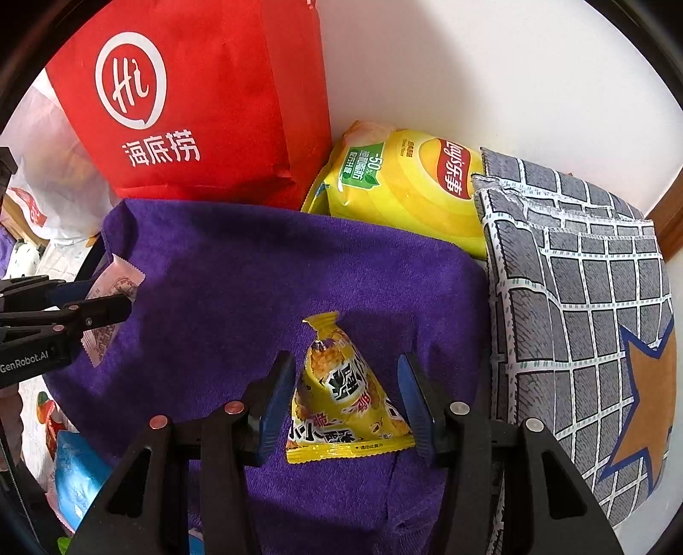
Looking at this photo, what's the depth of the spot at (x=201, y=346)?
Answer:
6.3 in
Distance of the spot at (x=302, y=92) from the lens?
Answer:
5.2 in
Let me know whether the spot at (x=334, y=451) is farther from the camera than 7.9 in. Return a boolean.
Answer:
false
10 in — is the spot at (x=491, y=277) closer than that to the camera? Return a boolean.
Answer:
true
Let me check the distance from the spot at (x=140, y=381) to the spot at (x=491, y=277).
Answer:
10.2 in
